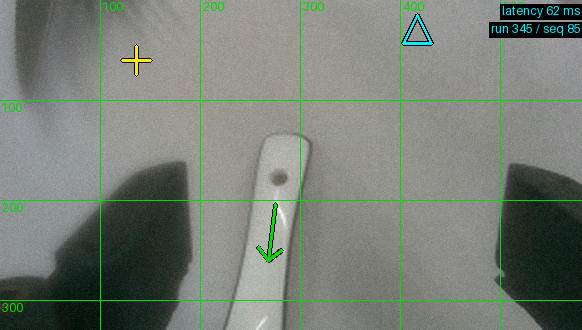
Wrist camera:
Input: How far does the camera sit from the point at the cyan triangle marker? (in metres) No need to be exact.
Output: Somewhere near 0.18 m.
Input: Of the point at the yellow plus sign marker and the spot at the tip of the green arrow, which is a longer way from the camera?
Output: That's the point at the yellow plus sign marker.
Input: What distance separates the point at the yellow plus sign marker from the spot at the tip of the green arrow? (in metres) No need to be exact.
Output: Somewhere around 0.10 m.
